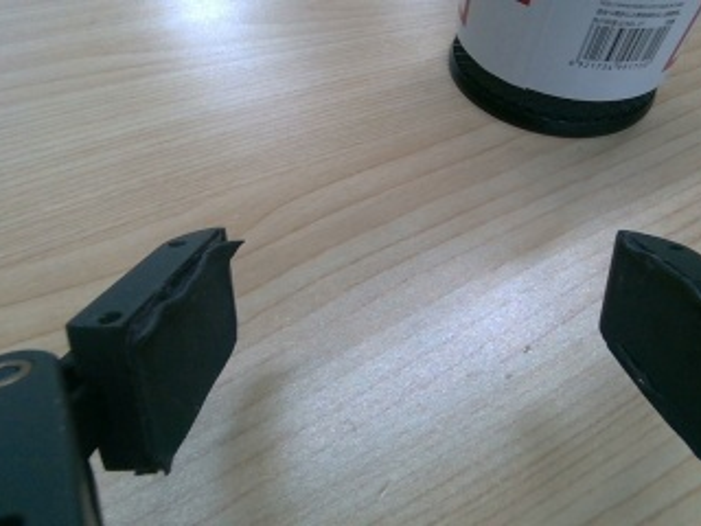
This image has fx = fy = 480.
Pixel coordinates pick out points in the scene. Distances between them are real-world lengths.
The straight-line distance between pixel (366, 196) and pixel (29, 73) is 145 millimeters.
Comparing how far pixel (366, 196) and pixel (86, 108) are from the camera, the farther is pixel (86, 108).
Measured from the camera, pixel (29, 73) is 194 millimeters away.
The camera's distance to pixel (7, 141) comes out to 171 millimeters.
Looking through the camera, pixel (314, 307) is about 131 millimeters away.
